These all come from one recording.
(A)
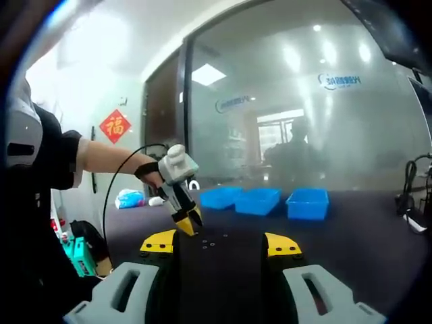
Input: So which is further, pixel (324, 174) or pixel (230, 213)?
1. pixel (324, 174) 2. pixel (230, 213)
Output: 1.
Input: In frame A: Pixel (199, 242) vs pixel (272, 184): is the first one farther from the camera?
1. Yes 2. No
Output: 2.
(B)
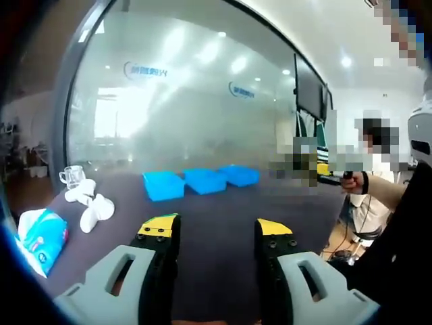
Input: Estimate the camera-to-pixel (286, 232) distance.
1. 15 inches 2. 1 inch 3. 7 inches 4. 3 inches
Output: 4.
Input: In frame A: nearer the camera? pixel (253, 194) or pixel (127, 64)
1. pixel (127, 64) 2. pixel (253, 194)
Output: 2.
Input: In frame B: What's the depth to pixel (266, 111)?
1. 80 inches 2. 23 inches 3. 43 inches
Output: 3.
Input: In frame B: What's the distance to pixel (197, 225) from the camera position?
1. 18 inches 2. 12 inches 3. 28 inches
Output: 2.
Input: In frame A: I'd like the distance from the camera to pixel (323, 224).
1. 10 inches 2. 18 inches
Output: 1.
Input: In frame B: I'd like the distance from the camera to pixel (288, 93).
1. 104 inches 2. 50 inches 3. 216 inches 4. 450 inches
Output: 2.
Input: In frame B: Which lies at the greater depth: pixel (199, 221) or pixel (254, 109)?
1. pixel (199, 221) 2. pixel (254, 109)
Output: 2.
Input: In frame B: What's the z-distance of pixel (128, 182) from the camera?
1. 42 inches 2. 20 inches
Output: 2.
